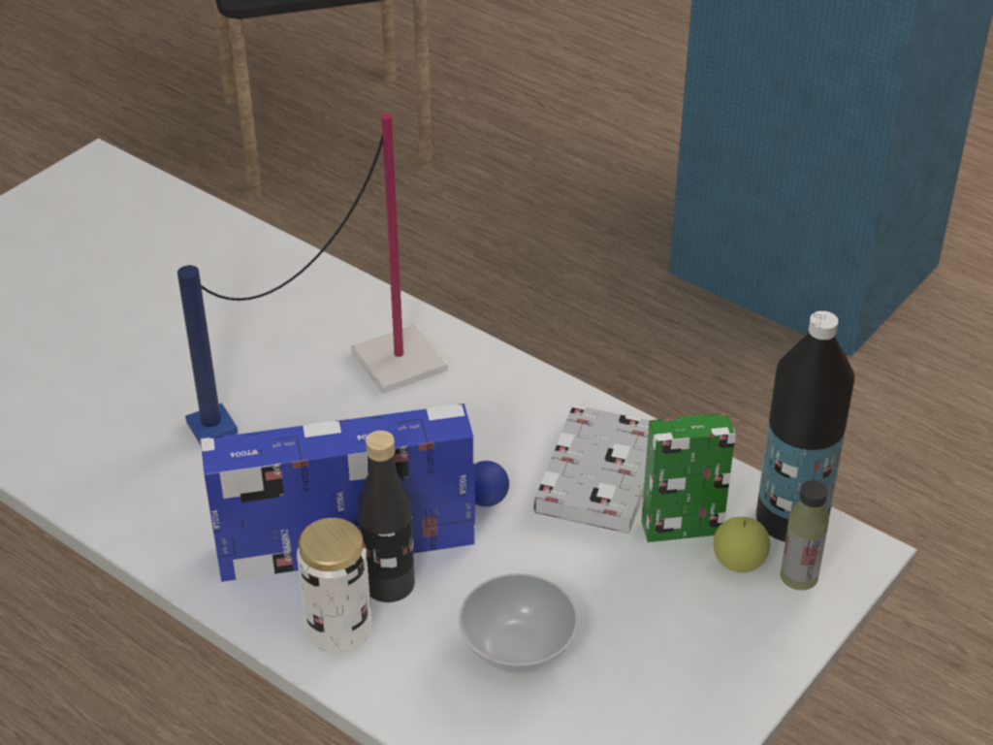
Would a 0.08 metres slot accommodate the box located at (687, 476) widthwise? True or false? false
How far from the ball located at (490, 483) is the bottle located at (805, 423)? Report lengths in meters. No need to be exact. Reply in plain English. ~0.4 metres
